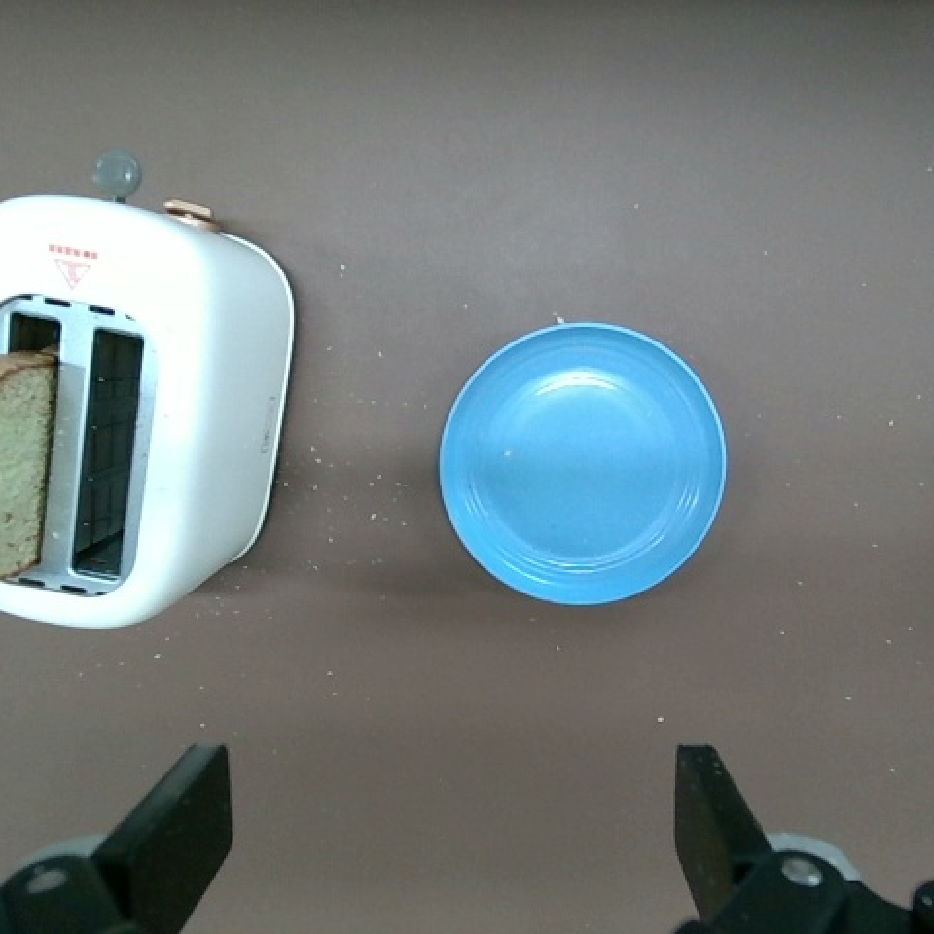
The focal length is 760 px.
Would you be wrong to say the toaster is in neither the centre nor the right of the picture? No
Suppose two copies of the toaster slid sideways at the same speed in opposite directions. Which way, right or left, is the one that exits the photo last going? Right
